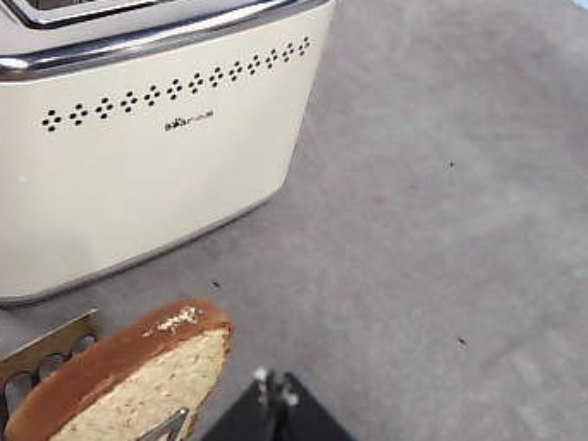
Question: If we only count the gripper's forward direction, how far is the bread at (117, 405) from the fingertips (centimeters)?
Answer: 13.7 cm

Question: If we only count the gripper's forward direction, how far is the toaster at (83, 86) from the fingertips (centimeters)?
Answer: 24.7 cm

Question: In the left-right direction, how far is the toaster at (83, 86) from the fingers (centimeters)?
Answer: 8.9 cm left

